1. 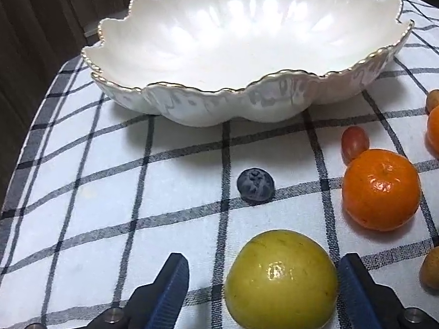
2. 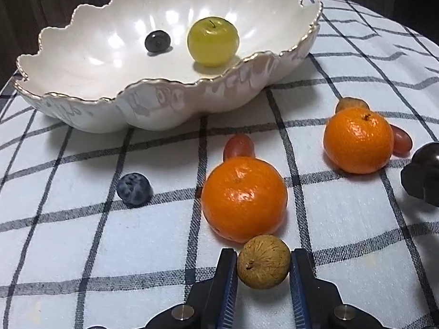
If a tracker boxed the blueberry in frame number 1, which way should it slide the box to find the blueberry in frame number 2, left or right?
left
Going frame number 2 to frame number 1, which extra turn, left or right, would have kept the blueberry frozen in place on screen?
right
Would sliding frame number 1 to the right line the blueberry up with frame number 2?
no
